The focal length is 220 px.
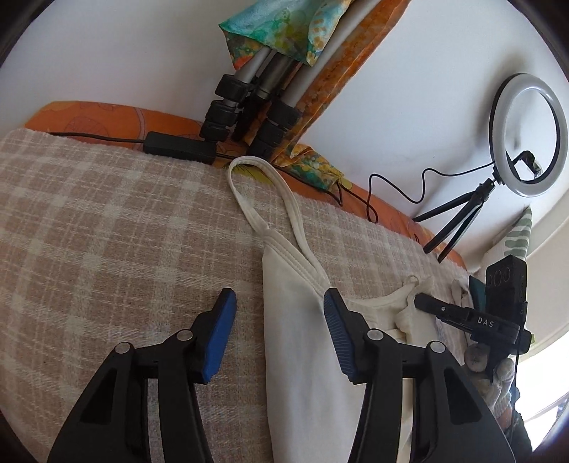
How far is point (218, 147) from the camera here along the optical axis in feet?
0.616

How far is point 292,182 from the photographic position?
0.209 m

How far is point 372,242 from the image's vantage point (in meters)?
0.229

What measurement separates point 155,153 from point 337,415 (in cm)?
21.9

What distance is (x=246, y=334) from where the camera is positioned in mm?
107

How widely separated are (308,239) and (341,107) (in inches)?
6.11

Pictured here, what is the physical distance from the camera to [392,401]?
0.041 metres

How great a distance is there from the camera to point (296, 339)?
10.6 cm

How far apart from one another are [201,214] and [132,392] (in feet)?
0.370

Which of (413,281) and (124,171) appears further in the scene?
(413,281)

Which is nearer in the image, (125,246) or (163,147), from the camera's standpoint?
(125,246)

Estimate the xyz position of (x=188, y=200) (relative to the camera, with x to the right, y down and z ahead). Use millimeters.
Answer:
(-62, -23, 137)

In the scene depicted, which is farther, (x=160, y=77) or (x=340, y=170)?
(x=340, y=170)

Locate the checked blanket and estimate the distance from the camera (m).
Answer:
(106,221), 0.097 m

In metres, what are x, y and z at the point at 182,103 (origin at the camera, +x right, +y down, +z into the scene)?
(-0.102, -0.137, 0.182)

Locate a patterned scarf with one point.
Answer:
(280,28)

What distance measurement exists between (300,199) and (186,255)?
12.1cm

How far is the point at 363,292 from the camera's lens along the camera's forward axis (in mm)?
174

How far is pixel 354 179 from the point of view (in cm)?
29.2
